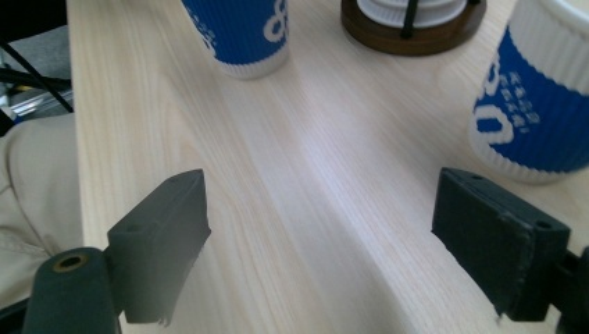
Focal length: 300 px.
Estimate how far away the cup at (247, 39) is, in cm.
19.9
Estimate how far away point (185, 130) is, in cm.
20.6
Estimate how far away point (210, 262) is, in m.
0.158
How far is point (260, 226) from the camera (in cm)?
16.5
